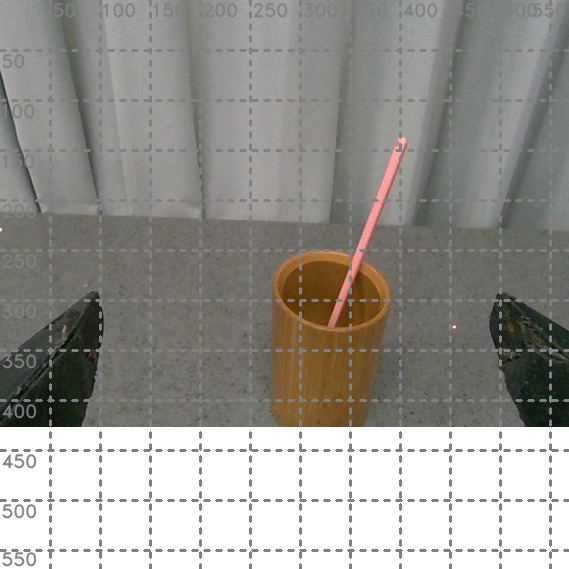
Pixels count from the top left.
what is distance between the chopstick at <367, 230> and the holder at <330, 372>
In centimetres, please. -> 10.3 cm
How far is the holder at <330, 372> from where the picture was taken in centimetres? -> 32.3 cm
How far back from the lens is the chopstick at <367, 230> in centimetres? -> 35.1 cm
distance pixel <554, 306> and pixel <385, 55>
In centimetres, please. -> 32.8 cm
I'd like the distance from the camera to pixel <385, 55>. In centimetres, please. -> 55.0 cm
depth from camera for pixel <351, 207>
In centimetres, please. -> 66.5 cm
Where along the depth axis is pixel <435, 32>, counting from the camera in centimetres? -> 52.2 cm
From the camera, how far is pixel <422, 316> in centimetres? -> 49.7 cm
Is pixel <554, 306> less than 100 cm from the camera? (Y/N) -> Y
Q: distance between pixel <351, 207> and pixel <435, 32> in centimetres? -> 24.8 cm
